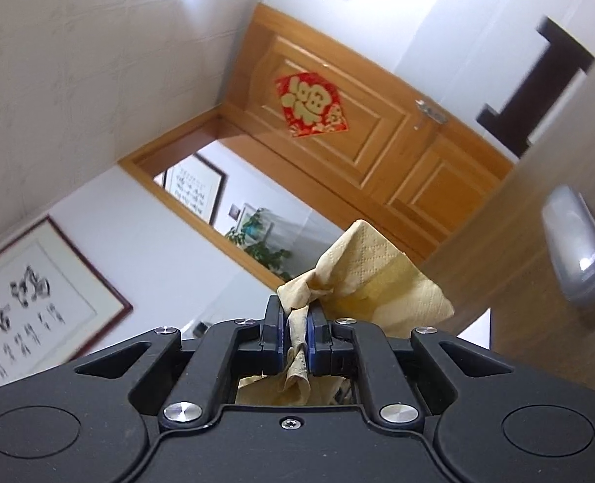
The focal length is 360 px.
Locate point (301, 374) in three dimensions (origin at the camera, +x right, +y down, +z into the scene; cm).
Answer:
(0.1, 4.2, 11.0)

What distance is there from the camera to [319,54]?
1.740 metres

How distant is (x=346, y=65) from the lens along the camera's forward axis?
1707 millimetres

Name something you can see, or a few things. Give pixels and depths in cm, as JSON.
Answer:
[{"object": "crumpled beige napkin", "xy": [359, 279], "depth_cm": 14.4}]

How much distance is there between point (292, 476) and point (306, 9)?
2119 millimetres

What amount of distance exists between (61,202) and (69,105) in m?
0.503

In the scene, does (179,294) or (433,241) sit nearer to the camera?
(179,294)

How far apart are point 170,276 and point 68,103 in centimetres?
86.4

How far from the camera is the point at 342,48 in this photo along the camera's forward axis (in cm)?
166.4

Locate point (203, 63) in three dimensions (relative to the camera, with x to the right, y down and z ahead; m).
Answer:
(-0.526, -0.985, 1.823)

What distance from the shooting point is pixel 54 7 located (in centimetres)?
85.0

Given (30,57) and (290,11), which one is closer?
(30,57)

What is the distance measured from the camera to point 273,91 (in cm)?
199.4

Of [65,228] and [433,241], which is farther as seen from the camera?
[433,241]

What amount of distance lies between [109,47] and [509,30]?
177.0 cm

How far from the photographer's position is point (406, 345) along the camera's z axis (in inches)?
3.56

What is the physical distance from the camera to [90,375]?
6.6 cm

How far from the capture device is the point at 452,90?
1.596 m
